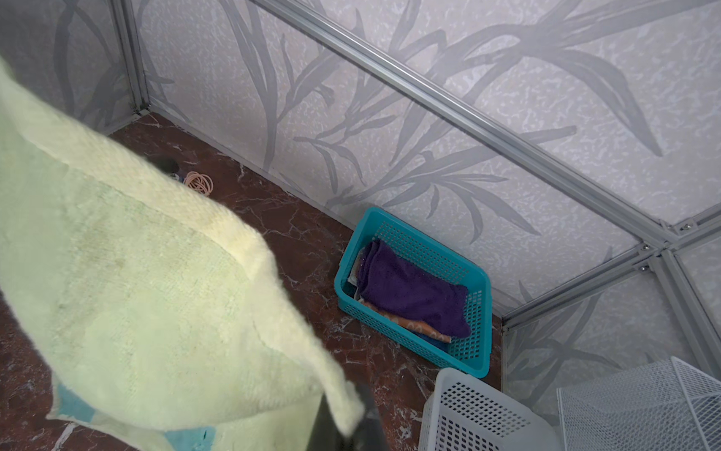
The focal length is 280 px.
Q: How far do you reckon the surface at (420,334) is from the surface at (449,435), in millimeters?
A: I get 188 mm.
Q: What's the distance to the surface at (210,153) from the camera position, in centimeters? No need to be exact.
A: 75 cm, roughly.
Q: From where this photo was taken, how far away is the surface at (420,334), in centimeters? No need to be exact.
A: Roughly 67 cm.
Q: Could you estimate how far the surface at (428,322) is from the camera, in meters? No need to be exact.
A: Depth: 0.67 m.
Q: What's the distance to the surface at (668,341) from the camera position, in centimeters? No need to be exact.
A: I'd say 51 cm.
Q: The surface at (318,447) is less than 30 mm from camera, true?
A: no
